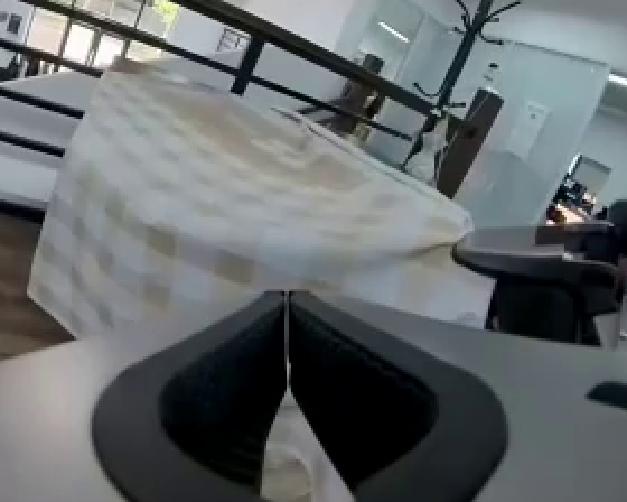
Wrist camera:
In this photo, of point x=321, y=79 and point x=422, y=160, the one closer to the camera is point x=422, y=160.
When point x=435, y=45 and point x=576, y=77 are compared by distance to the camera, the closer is point x=576, y=77.
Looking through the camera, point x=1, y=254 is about 3 feet away.
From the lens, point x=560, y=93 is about 10 feet away.
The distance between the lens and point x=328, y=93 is 10 feet.
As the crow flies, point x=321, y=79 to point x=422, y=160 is 6 feet.
